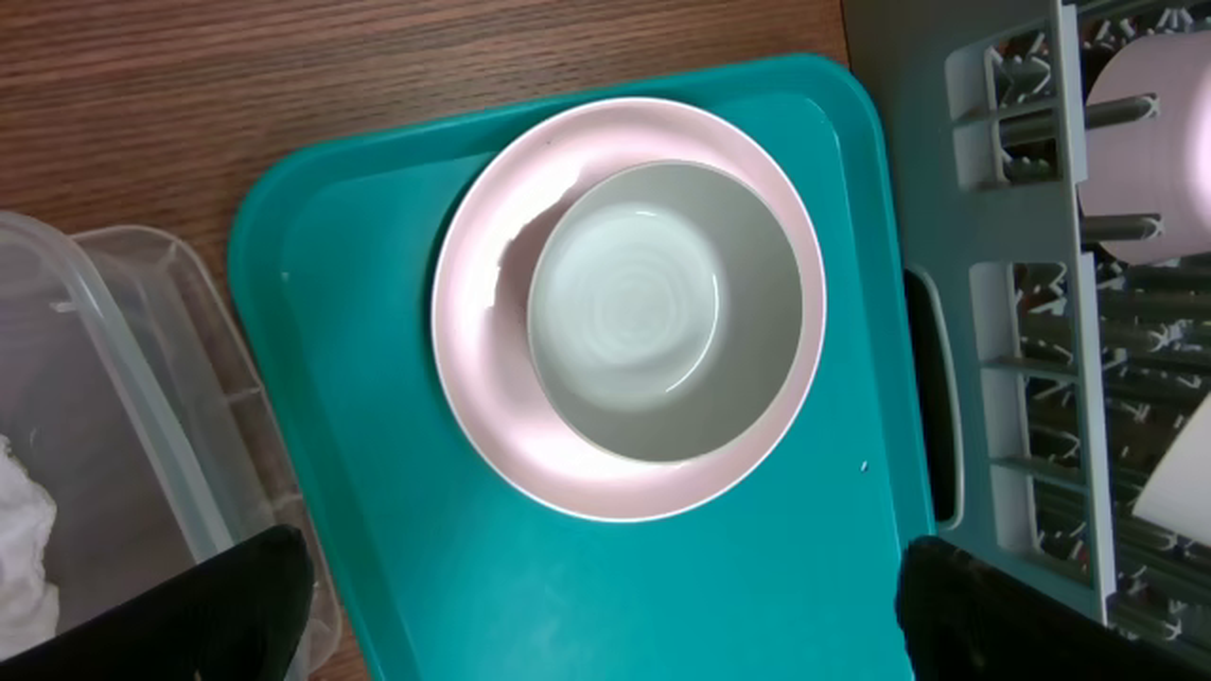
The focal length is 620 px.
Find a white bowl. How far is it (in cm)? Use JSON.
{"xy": [666, 292], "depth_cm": 29.4}
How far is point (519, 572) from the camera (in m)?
0.289
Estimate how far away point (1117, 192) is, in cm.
29.9
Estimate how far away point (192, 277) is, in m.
0.230
